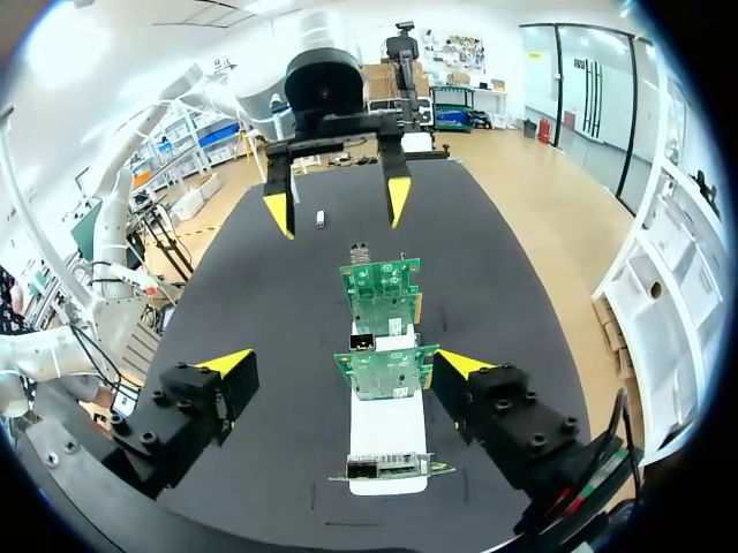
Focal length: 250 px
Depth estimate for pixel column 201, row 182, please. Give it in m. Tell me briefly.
I'd estimate 2.873 m.
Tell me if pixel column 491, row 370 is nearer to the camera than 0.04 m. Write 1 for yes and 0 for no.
0
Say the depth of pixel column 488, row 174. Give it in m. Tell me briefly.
Approximately 2.032 m.
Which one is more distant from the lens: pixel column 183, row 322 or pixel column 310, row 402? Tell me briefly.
The farther one is pixel column 183, row 322.
